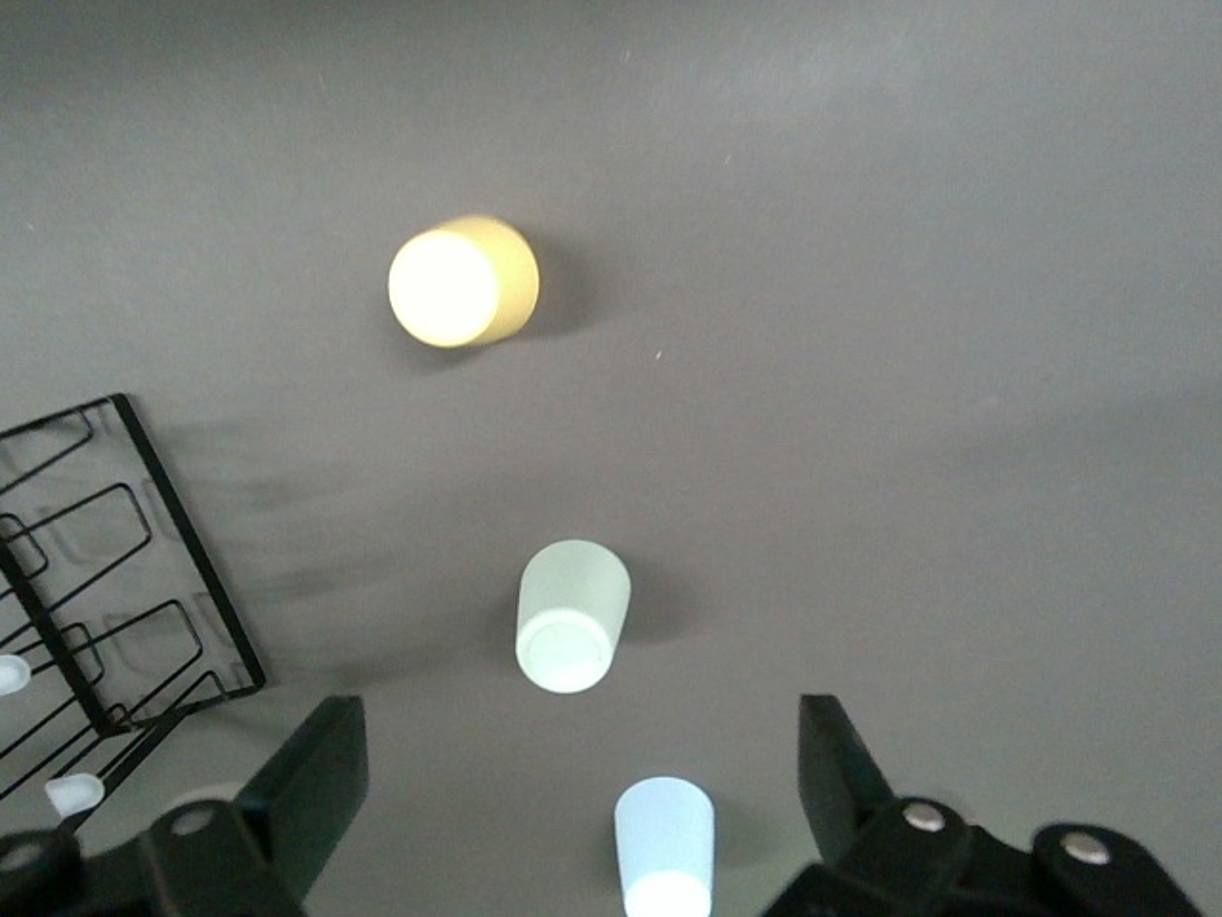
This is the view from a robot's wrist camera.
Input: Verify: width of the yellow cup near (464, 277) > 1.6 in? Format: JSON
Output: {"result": true}
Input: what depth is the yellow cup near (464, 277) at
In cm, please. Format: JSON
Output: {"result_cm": 37.1}
